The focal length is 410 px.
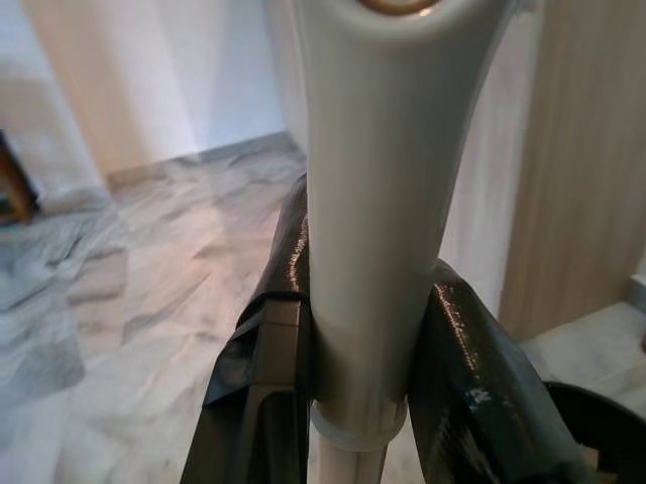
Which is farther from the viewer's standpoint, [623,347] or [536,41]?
[623,347]

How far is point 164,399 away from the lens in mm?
994

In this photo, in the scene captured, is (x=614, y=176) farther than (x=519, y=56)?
Yes

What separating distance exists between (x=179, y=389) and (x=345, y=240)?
1.091 meters

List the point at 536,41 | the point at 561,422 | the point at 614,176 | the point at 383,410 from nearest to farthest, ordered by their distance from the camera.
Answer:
1. the point at 561,422
2. the point at 383,410
3. the point at 536,41
4. the point at 614,176

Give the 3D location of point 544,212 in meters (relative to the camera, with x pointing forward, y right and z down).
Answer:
(0.820, 0.440, -0.053)

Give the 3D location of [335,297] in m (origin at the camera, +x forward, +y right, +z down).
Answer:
(0.064, 0.002, 0.009)

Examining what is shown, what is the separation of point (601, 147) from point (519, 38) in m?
0.289

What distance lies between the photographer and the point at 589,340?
38.19 inches

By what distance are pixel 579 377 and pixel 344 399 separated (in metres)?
1.014

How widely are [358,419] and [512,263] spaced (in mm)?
862

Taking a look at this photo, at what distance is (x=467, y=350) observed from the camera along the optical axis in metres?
0.061

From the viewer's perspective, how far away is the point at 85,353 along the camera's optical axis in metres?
1.169

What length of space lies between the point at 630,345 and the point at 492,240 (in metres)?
0.428

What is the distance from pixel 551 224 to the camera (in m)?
0.840

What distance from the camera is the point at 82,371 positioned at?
1.109 m

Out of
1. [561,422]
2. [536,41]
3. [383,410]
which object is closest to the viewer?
[561,422]

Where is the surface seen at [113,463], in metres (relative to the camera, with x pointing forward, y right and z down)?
(0.872, -0.451, 0.480)

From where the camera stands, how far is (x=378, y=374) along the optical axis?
0.074 metres

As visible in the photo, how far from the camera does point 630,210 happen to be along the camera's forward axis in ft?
2.933

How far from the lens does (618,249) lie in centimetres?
94.6

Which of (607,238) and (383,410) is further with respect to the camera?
(607,238)
